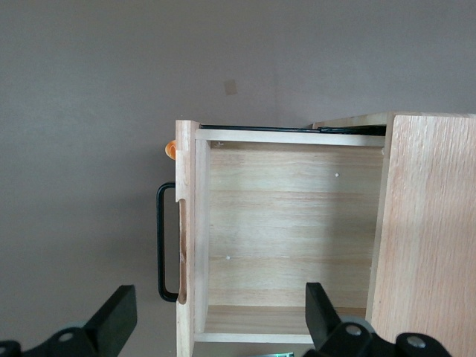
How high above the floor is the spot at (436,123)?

12.9 inches

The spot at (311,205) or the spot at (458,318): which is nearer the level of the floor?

the spot at (311,205)

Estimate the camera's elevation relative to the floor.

24.8 inches

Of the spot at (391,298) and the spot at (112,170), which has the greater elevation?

the spot at (391,298)

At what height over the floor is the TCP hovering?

18.7 inches

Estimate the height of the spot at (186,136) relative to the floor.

12.1 inches

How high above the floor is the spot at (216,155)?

8.3 inches

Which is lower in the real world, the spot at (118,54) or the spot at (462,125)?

the spot at (118,54)

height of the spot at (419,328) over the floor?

12.9 inches

